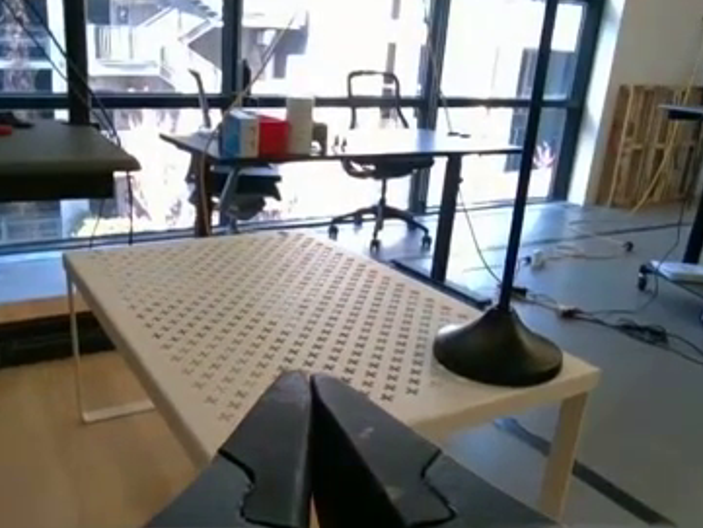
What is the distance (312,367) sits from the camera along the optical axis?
1.106 ft

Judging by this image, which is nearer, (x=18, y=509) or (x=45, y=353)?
(x=18, y=509)

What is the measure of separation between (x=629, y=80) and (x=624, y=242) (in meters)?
1.357

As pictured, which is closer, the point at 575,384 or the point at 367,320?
the point at 575,384

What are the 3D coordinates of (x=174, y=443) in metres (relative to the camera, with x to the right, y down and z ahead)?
(-0.149, 0.151, 0.512)

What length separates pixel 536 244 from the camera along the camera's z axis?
4254 mm

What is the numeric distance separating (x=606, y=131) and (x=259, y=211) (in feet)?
9.903

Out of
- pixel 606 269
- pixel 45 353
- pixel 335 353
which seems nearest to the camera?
pixel 335 353

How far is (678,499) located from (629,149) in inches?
152.81

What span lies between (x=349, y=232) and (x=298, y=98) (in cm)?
176.5

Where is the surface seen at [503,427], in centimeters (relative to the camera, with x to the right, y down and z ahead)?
(50.2, 55.4, 220.7)

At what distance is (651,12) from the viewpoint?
4.938 metres

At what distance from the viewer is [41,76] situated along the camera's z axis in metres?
3.256

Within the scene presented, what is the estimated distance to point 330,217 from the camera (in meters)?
4.163

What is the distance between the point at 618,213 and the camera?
5309 mm

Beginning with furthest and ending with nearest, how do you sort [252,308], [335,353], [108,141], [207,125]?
[207,125]
[108,141]
[252,308]
[335,353]

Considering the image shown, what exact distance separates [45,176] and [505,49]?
418.4cm

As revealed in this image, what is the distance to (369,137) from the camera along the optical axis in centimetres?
298.6

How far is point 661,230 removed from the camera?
4926mm

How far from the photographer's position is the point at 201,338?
14.08 inches

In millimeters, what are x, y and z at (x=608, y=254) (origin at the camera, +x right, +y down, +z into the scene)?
(1583, -56, 4227)

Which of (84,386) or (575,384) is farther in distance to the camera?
(84,386)

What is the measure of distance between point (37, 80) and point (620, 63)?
4046mm
